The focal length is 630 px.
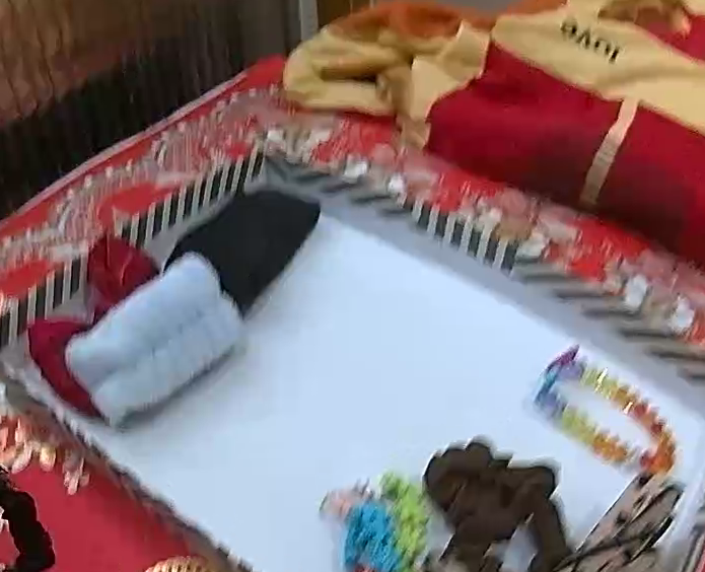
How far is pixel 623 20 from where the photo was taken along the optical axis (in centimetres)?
52.0

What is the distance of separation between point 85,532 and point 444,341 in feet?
0.661

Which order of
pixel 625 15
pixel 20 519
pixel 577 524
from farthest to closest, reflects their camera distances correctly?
pixel 625 15, pixel 577 524, pixel 20 519

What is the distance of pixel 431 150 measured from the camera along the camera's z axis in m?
0.492

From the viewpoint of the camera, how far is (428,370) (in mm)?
311

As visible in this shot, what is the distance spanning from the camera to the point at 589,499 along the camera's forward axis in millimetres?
256

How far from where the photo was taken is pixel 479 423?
28.6 centimetres

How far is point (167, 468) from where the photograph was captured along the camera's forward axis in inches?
10.22

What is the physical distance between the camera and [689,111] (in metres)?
0.443

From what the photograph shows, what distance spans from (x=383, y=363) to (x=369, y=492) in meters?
0.078

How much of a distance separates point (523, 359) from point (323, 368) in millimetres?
105

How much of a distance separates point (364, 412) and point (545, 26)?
400 millimetres

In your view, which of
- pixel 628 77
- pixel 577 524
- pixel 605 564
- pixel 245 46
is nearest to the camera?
pixel 605 564

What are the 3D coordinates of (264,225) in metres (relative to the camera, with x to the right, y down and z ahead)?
(-0.049, -0.035, 0.358)

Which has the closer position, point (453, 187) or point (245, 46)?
point (453, 187)

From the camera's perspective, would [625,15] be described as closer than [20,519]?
No

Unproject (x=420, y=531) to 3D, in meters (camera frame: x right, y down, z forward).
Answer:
(0.027, 0.090, 0.220)

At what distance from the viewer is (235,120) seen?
1.785 feet

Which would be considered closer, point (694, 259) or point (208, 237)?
point (208, 237)

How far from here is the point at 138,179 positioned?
18.32 inches

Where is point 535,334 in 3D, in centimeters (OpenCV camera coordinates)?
(10.0, 2.2, 33.6)

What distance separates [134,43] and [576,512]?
61.6cm

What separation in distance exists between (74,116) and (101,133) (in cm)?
4.4
